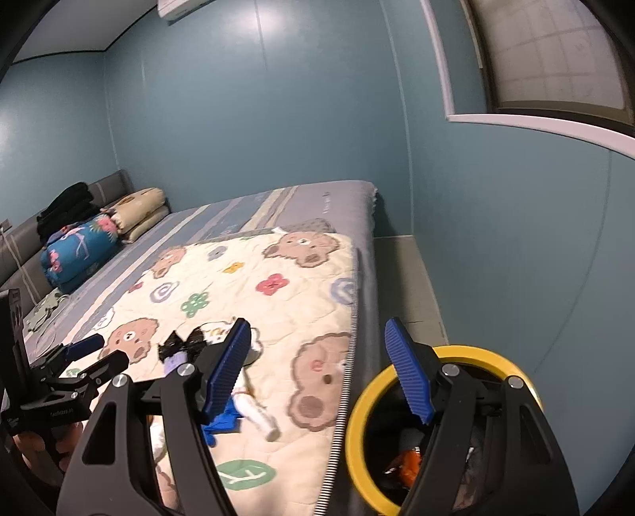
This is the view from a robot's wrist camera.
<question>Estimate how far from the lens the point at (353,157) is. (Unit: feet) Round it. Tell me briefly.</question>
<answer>The distance from the camera to the point at (353,157) is 5 feet.</answer>
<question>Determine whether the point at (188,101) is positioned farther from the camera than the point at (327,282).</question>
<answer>yes</answer>
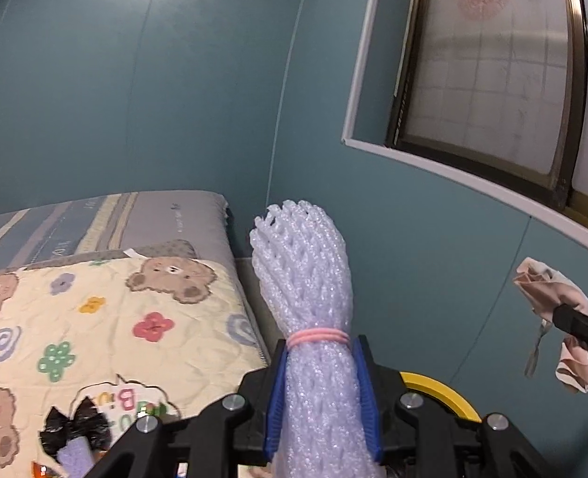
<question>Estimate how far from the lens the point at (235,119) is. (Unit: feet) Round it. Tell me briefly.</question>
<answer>The distance from the camera to the point at (235,119) is 5 feet.</answer>
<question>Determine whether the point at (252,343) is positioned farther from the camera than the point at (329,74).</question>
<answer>no</answer>
